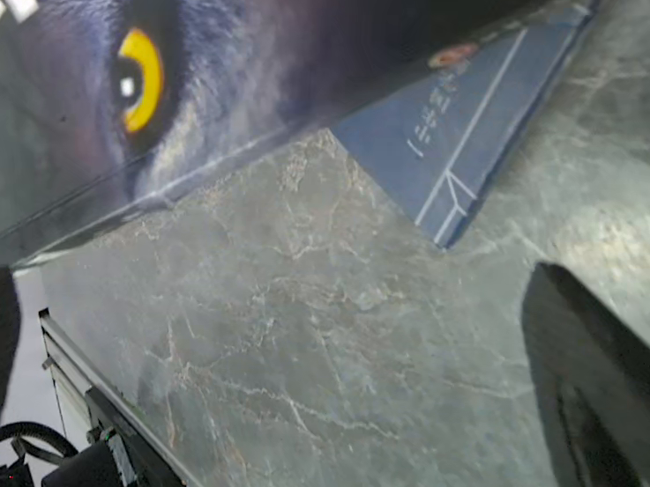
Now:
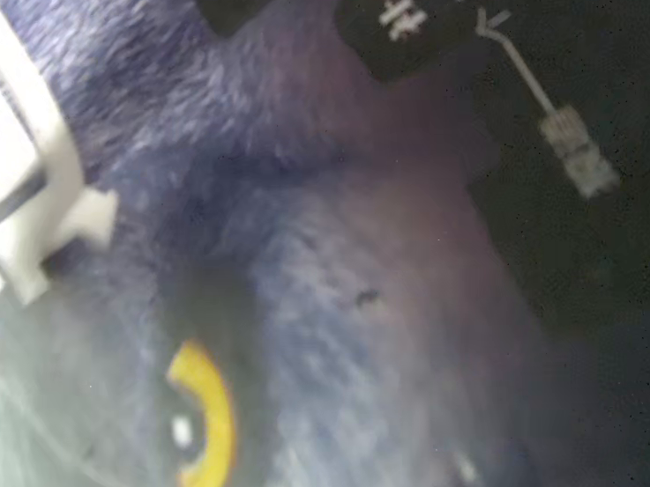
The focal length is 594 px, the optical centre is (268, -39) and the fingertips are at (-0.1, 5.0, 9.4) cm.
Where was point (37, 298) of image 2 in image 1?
[29, 16]
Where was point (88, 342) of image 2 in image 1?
[65, 41]
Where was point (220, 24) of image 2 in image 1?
out of view
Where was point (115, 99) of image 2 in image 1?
out of view
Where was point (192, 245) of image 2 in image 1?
out of view
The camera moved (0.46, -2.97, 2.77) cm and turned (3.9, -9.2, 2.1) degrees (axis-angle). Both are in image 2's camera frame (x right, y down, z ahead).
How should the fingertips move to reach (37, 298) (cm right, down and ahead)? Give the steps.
In image 1: (29, 16)
Lens distortion: small
Without the rotation = (29, 16) rotated by (-3.9, 9.2, -2.1) degrees = (135, 60)
Parallax in y = 60 - 298 = -238 px
Pixels from centre = 60 - (-39) = 99 px
Depth = (focal length × move down - pixels from centre × move ahead) / parallax = (594 × (-2.97) - 99 × 2.77) / (-238) = (-1764.18 - 274.23) / (-238) = -2038.41 / (-238) = 8.6 cm
Right of the camera ≈ -3.3 cm
Down from the camera ≈ 4.6 cm
Offset = (right, down, depth) - fingertips = (-3.3, 4.6, 8.6) - (-0.1, 5.0, 9.4) = (-3.2, -0.4, -0.8) cm
Between the fingers? maybe
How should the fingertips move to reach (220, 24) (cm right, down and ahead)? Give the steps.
In image 1: out of view, so can't triangulate
Depth by eye ≈ 8.1 cm
Right of the camera = (x - centre x) × depth / focal length = (220 - 268) × 8.1 / 594 = -0.7 cm
Down from the camera = (y - centre y) × depth / focal length = (24 - (-39)) × 8.1 / 594 = 0.9 cm
Offset = (right, down, depth) - fingertips = (-0.7, 0.9, 8.1) - (-0.1, 5.0, 9.4) = (-0.6, -4.1, -1.3) cm
Between the fingers? no
